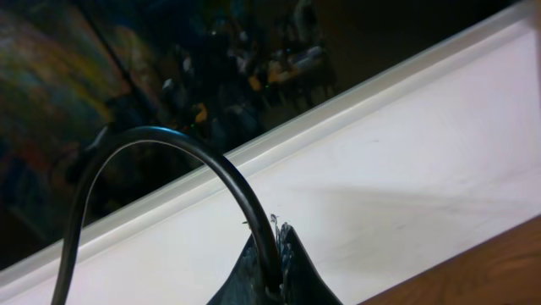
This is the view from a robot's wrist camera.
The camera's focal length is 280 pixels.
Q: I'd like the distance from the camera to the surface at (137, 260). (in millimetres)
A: Around 412mm
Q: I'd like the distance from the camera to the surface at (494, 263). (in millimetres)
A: Around 482mm
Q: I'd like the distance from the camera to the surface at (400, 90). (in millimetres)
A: Around 387mm
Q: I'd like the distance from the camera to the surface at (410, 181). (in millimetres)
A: Around 443mm
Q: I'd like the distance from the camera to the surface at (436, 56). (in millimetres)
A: Around 393mm
